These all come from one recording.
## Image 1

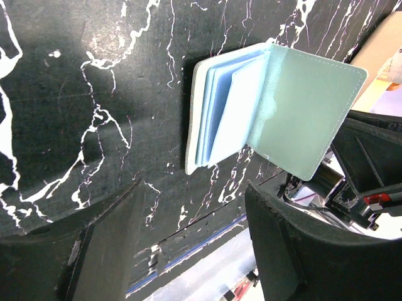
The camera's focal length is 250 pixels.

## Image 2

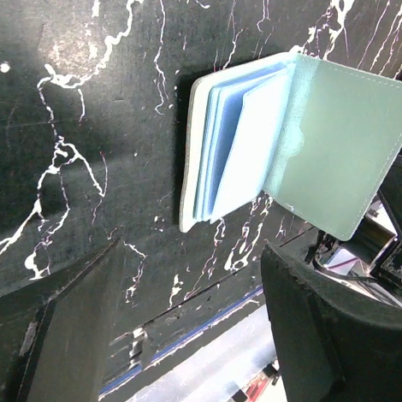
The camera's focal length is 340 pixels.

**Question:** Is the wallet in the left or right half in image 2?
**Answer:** Right

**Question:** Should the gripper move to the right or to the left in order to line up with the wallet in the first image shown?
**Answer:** Right

